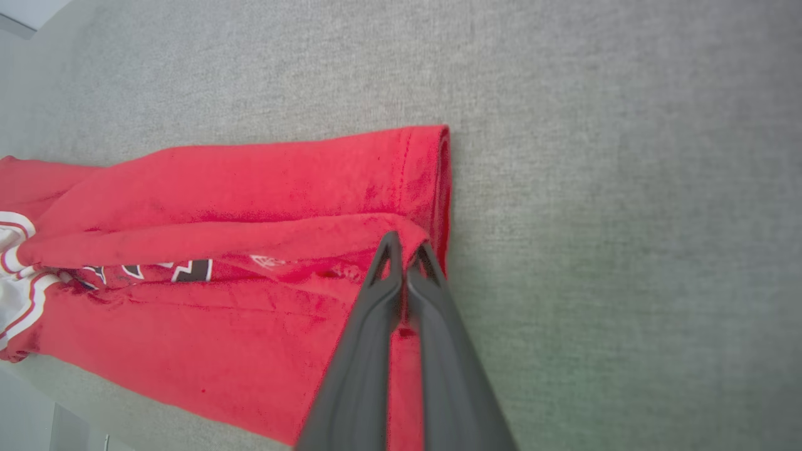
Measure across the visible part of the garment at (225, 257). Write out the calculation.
Actual span: about 14.3 cm
Opposite edges: (217, 146), (237, 425)
Span in pixels = sqrt((237 - 217)^2 + (425 - 146)^2) = 280 px
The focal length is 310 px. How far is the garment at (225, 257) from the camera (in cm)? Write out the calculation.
Depth = focal length * actual span / span in pixels = 310 * 14.3 / 280 = 15.8 cm
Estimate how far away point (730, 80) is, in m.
0.098
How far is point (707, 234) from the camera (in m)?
0.096
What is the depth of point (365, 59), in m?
0.149
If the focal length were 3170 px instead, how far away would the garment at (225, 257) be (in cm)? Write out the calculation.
Depth = focal length * actual span / span in pixels = 3170 * 14.3 / 280 = 161.9 cm
